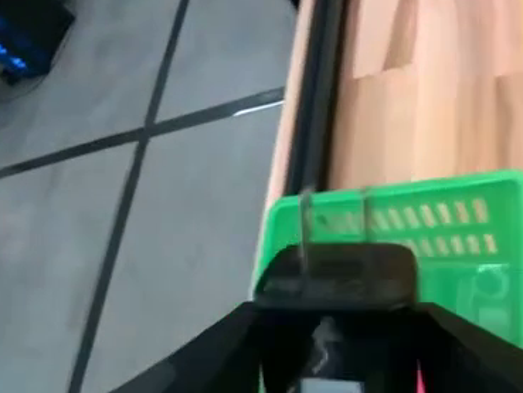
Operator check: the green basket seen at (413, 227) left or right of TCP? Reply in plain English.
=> Aligning the TCP with the green basket seen at (413, 227) requires a shift to the right.
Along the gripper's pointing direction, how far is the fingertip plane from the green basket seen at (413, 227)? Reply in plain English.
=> Counting only the direction the gripper points, the green basket seen at (413, 227) is ahead of the jaw tips by 99mm.
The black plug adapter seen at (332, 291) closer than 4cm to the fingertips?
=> yes
